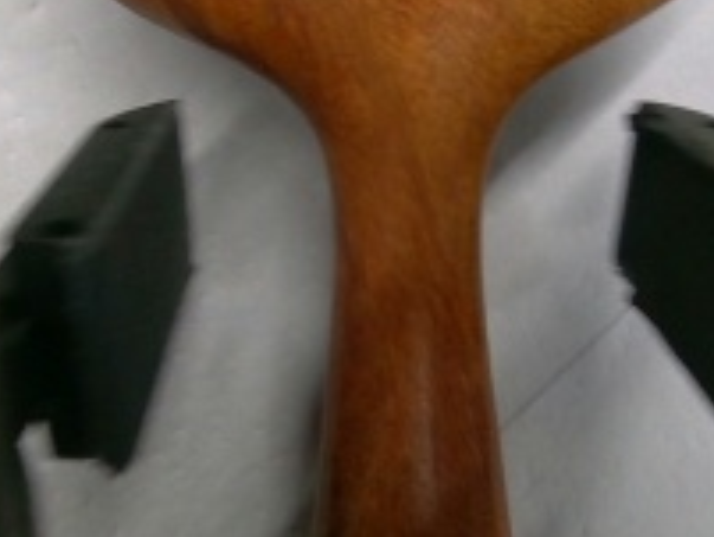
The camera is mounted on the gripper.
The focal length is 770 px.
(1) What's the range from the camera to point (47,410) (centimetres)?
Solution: 7.2
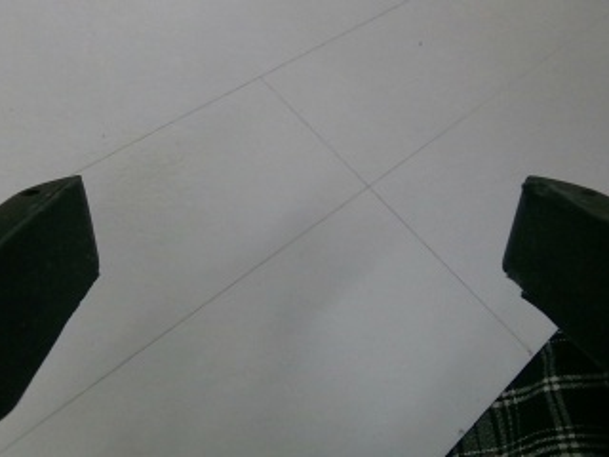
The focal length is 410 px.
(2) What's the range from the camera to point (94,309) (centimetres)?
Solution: 17.0
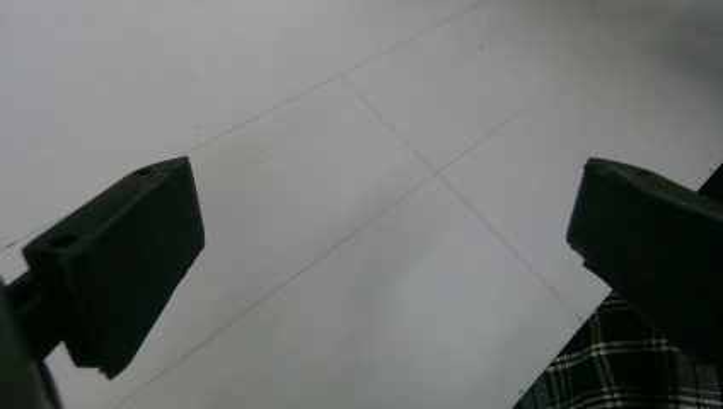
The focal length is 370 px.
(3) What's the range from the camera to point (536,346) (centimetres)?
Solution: 17.9
